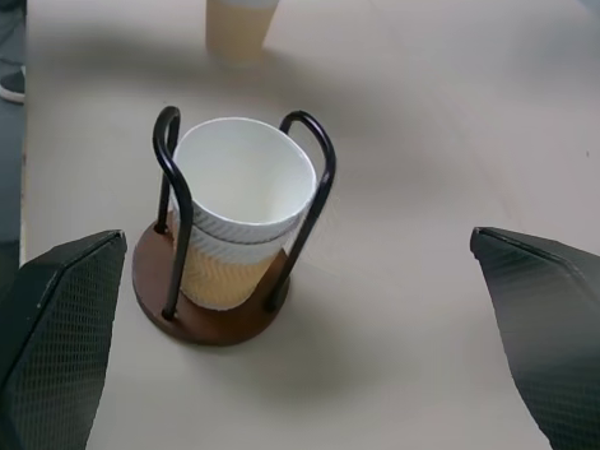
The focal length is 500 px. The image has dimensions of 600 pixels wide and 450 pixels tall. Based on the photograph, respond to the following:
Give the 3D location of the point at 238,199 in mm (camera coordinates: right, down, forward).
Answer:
(-33, -14, 271)

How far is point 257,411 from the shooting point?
0.290 m

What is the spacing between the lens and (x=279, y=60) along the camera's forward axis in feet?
1.592

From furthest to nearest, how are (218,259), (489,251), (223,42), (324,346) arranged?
1. (223,42)
2. (324,346)
3. (218,259)
4. (489,251)

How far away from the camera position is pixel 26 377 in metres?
0.059

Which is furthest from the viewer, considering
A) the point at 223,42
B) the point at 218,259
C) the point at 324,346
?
the point at 223,42

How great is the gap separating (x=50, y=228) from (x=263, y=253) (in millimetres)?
156

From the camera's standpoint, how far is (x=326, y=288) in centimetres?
35.1

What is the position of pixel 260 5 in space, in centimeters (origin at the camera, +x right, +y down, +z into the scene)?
(-3.3, -18.5, 41.3)

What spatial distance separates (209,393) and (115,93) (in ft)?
0.834

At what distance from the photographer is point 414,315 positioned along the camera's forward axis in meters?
0.360

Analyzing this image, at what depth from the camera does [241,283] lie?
275mm

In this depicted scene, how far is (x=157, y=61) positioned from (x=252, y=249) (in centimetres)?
27.3

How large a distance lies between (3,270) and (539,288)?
1.596 ft

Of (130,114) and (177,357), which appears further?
(130,114)

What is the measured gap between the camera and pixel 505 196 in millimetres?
460

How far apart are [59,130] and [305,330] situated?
0.232 metres

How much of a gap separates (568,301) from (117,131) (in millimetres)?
358

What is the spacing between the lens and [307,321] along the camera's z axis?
1.091 feet

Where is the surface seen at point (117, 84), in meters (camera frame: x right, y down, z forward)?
(-0.154, -0.118, 0.406)

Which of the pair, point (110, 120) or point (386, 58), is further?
point (386, 58)

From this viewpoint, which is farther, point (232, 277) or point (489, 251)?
point (232, 277)

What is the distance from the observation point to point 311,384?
309mm
